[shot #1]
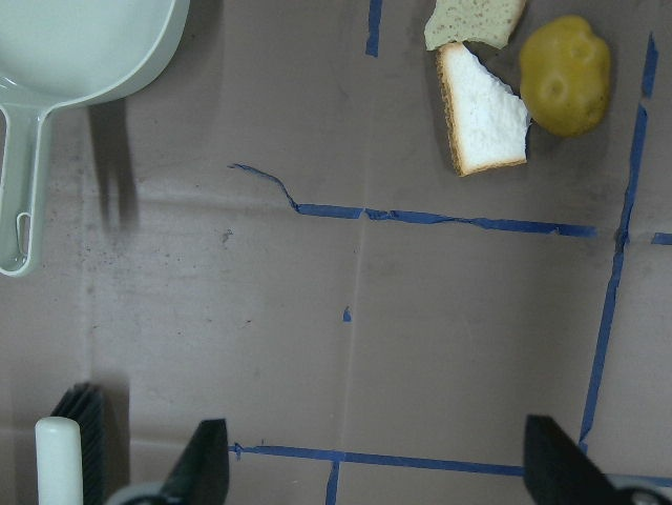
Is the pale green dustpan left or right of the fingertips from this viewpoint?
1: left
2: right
1
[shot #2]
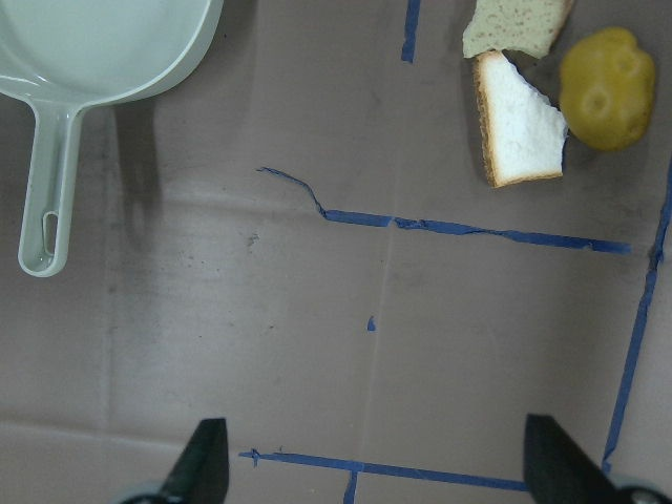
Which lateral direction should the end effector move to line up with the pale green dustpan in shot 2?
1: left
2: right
1
